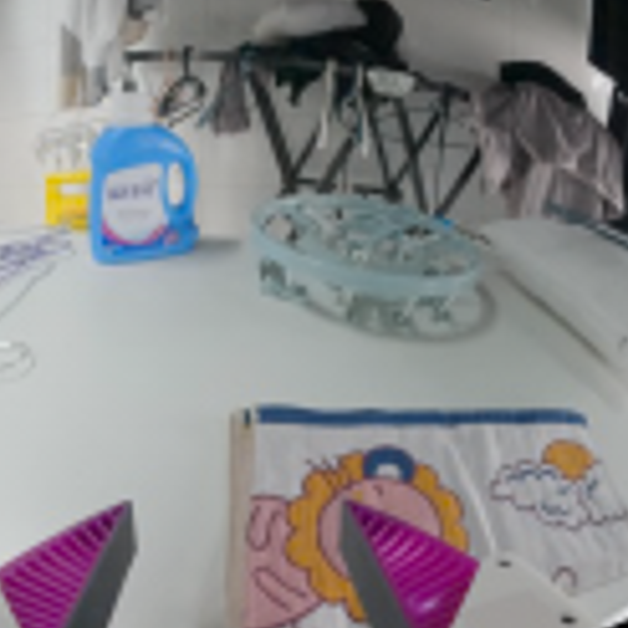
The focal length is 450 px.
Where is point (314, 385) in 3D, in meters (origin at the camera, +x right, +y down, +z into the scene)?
(0.001, 0.065, 0.406)

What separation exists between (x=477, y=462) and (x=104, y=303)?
0.419 meters

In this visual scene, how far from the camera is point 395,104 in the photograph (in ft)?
3.591

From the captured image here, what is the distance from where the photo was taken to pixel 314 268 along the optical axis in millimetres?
480

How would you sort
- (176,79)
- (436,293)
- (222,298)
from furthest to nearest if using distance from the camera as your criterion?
1. (176,79)
2. (222,298)
3. (436,293)

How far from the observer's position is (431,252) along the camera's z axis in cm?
61.3

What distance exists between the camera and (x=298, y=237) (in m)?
0.616

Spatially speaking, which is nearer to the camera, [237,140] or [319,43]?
[319,43]

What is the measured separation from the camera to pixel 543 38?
1.446m

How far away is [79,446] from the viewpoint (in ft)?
0.957

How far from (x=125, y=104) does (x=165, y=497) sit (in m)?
0.476

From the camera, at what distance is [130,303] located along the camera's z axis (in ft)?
1.572

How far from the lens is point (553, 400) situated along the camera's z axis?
44.0 centimetres

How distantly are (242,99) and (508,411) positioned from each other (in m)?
1.173

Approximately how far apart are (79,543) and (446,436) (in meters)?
0.315

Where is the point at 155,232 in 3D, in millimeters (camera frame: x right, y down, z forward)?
(-212, -114, 575)

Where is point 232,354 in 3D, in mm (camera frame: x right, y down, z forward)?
(-78, 39, 426)

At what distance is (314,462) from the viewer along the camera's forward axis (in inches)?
12.49

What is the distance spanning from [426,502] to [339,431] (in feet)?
0.302

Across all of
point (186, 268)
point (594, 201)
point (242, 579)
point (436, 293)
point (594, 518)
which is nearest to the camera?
point (242, 579)

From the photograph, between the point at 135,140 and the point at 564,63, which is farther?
the point at 564,63

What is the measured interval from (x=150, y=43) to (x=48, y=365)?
4.695 feet

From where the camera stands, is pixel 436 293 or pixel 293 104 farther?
pixel 293 104
